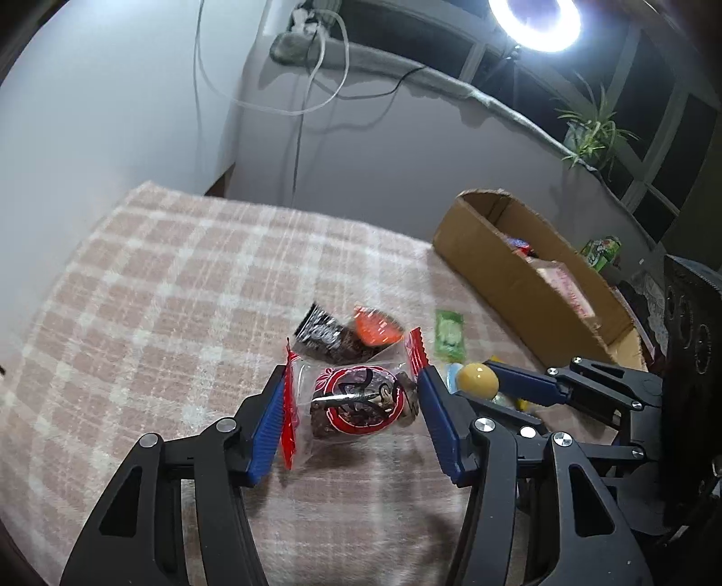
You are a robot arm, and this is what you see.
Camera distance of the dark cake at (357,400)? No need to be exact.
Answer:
Depth: 10 cm.
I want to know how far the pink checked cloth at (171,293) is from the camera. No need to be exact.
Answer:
15 cm from the camera.
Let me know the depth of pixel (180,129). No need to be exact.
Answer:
The camera is 27 cm from pixel (180,129).
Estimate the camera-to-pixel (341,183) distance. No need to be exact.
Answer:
61 cm.
